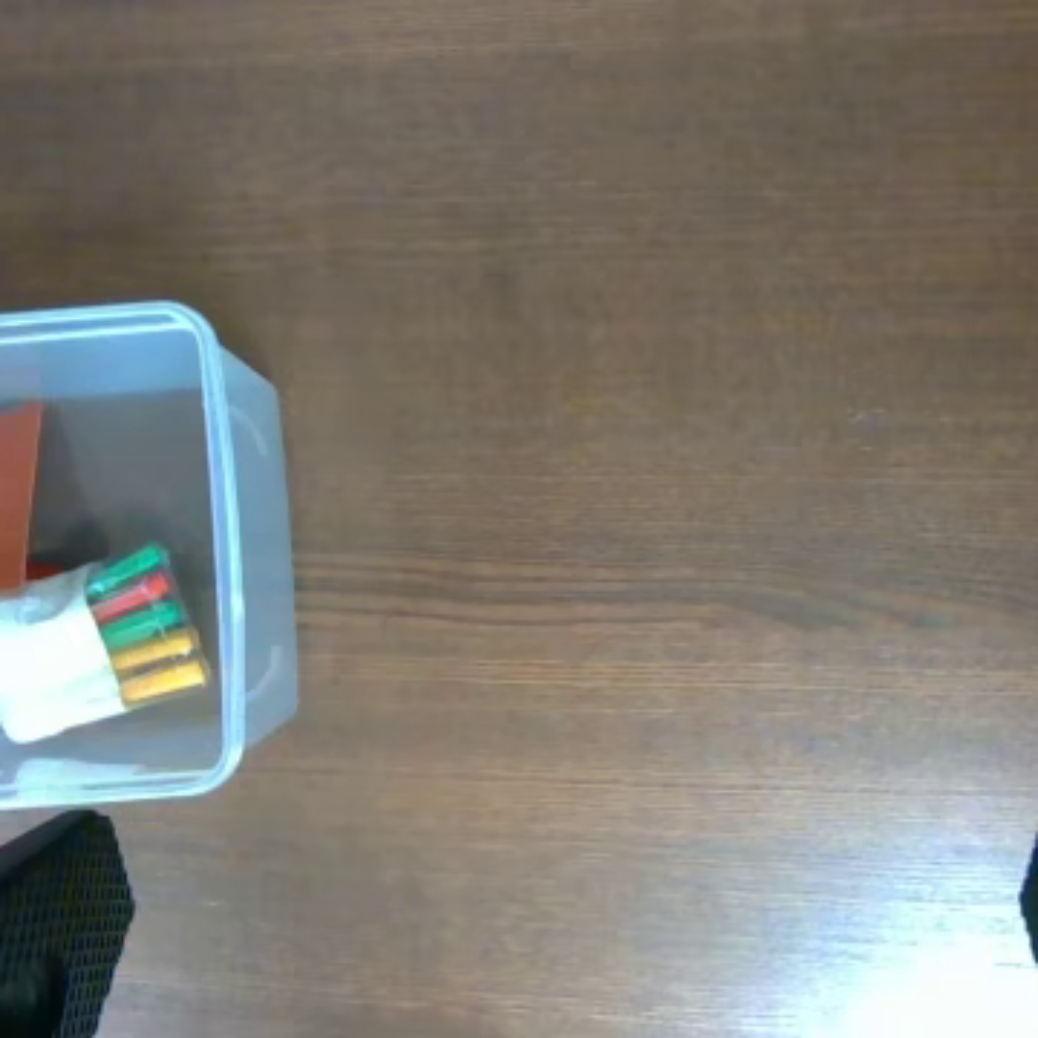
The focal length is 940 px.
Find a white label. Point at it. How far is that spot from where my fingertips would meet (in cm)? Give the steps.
Where the fingertips would meet: pixel (560, 859), depth ≈ 9.5 cm
White label: pixel (36, 644), depth ≈ 40.1 cm
Ahead = object depth - fingertip depth = 40.1 - 9.5 = 30.6 cm
Right of the fingertips ≈ -22.6 cm
Down from the fingertips ≈ 2.1 cm
Straight-line distance = sqrt(ahead^2 + right^2 + down^2) = sqrt(30.6^2 + (-22.6)^2 + 2.1^2) = 38.1 cm
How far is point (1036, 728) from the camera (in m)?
0.420
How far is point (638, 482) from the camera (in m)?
0.437
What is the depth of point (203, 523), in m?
0.450
